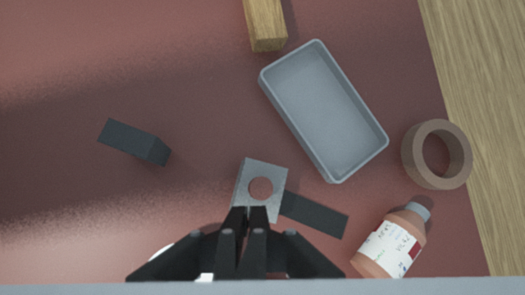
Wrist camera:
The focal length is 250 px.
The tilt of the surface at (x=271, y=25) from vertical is 90 degrees.
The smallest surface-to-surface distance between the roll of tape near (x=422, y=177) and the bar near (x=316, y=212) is 12.3 centimetres.
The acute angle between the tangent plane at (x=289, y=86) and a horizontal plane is 0 degrees.
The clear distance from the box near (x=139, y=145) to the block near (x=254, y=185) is 9.0 centimetres.
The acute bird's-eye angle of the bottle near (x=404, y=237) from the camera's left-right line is 45 degrees.
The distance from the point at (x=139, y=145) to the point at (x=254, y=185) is 12.4 centimetres.
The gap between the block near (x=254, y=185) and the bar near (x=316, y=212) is 0.7 centimetres.
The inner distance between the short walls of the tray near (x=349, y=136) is 18.3 centimetres.
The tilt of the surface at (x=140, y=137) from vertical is 90 degrees.
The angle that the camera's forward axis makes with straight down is 14 degrees.
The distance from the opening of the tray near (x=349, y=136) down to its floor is 1.7 centimetres.
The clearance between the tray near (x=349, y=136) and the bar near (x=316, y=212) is 3.4 centimetres.
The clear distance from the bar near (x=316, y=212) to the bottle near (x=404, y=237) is 2.4 centimetres.
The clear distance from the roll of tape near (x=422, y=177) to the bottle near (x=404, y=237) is 4.3 centimetres.
